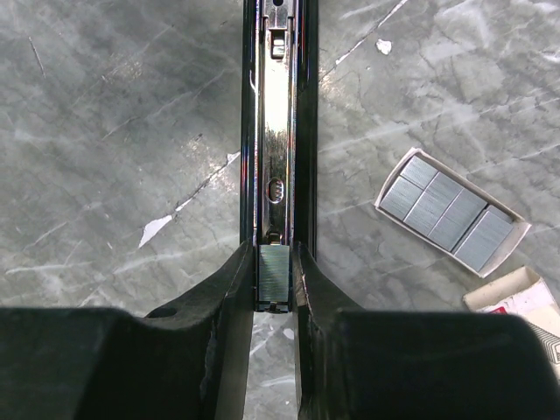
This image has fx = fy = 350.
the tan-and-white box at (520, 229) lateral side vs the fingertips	Right
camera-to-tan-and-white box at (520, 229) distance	6 in
